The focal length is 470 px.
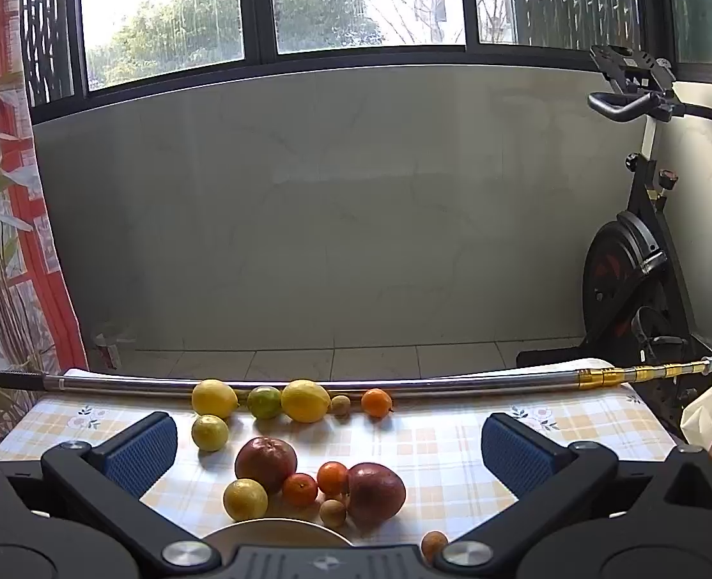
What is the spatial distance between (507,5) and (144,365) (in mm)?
1934

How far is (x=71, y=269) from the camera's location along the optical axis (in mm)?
1697

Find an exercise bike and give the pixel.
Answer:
(631, 273)

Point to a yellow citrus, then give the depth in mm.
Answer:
[245, 499], 440 mm

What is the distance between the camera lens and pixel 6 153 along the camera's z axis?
2.814 ft

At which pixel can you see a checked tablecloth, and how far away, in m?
(445,440), 0.566 m

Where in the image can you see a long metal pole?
[426,382]

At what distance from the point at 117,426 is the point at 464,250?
1.275 meters

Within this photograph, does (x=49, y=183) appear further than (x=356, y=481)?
Yes

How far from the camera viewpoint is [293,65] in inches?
59.55

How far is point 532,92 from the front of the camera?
139.5 centimetres

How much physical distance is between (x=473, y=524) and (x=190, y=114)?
58.87 inches

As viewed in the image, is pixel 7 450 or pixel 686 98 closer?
pixel 7 450

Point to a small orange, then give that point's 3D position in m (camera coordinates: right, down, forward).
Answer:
(376, 401), at (0.028, 0.146, 0.612)

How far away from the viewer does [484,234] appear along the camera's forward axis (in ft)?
5.190

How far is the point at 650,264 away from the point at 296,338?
4.057 ft

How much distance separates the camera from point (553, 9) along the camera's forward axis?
1457mm

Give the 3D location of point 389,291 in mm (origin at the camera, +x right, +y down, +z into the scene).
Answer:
(118, 5, 1678)

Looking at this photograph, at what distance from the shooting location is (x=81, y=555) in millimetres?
50

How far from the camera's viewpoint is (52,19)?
1499 millimetres

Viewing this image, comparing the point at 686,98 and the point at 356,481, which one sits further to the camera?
the point at 686,98

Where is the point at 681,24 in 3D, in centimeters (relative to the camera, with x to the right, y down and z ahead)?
(124.6, -99.8, 127.9)
